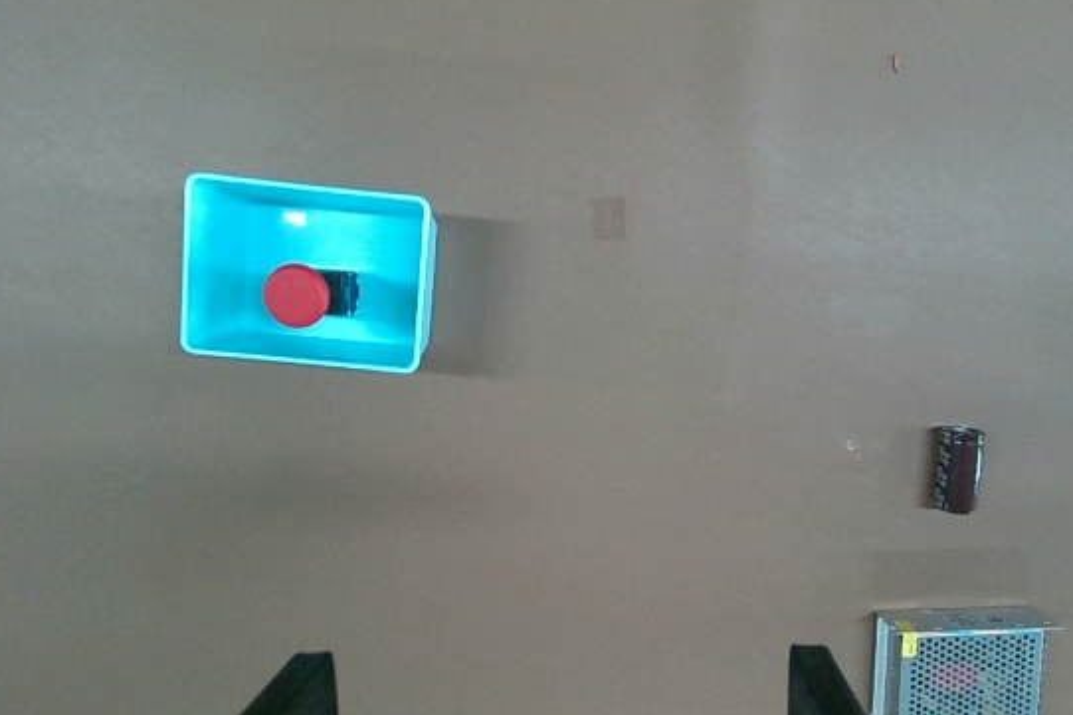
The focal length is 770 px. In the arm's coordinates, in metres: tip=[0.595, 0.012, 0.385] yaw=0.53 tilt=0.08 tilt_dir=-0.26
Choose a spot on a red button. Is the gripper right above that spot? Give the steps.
Red button: pixel (295, 294)
Going straight down, the gripper lands at: (572, 386)
Error right in the picture ≈ -0.162 m
Error up in the picture ≈ 0.073 m
Picture right, in the arm's axes = (cos(yaw), sin(yaw)) = (cos(0.53), sin(0.53)) = (0.863, 0.506)
Picture up, in the arm's axes = (-sin(yaw), cos(yaw)) = (-0.506, 0.863)
Move = error right * picture right + error up * picture up = -0.162 * (0.863, 0.506) + 0.073 * (-0.506, 0.863) = (-0.177, -0.019) m
Goal = tip + move = (0.595, 0.012) + (-0.177, -0.019) = (0.418, -0.007) m
Distance to move = sqrt((-0.177)^2 + (-0.019)^2) = 0.178 m
Lined up (within 0.02 m)? 0.178 >= 0.02, so no
